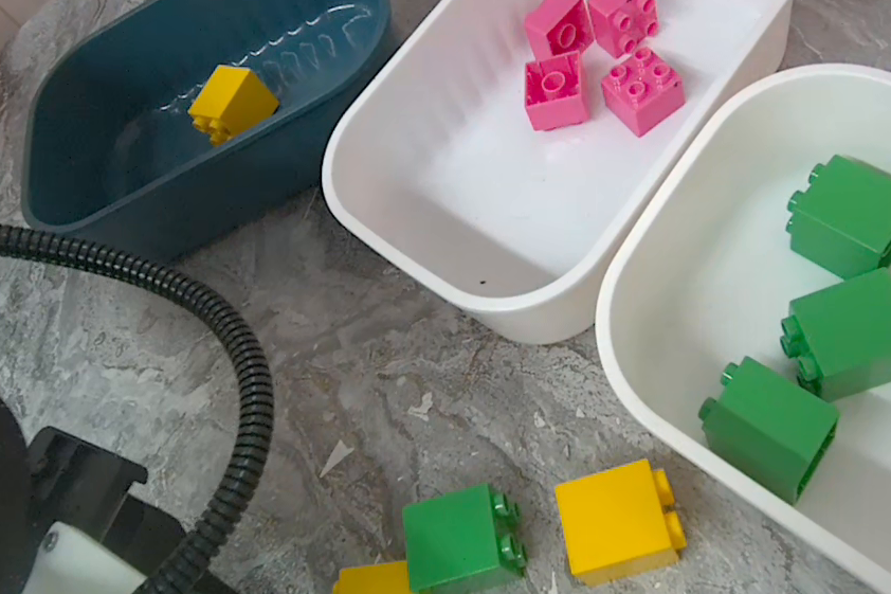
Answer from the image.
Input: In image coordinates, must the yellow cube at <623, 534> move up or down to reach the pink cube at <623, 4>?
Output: Up.
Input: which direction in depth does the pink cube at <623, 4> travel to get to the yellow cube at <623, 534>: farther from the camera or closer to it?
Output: Closer.
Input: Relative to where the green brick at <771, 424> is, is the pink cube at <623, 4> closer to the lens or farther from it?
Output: Farther.
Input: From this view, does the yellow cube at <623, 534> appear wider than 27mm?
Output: Yes.
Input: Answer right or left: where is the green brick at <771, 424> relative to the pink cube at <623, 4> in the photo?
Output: Right.
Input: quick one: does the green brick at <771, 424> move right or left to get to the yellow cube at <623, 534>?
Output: Left.
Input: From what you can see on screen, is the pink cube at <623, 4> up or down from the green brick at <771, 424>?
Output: Up.
